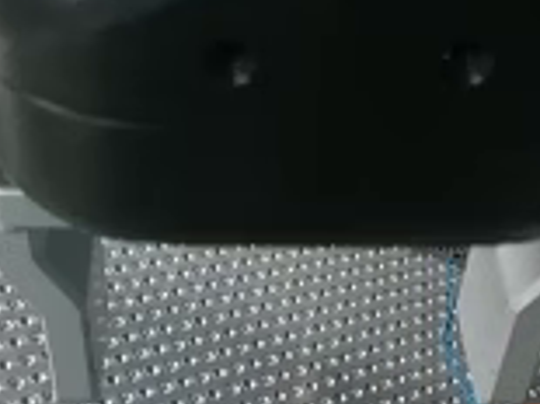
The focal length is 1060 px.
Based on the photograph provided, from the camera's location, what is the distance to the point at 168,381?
24.35 inches

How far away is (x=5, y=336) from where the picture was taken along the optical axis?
0.60m

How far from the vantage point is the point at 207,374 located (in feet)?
2.09

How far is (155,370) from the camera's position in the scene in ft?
2.04

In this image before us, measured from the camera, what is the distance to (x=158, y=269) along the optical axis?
700mm

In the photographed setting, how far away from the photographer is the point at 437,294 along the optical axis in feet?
2.65

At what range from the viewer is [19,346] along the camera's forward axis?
593mm

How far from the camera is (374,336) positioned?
733 millimetres

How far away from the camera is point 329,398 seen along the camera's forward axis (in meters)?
0.66
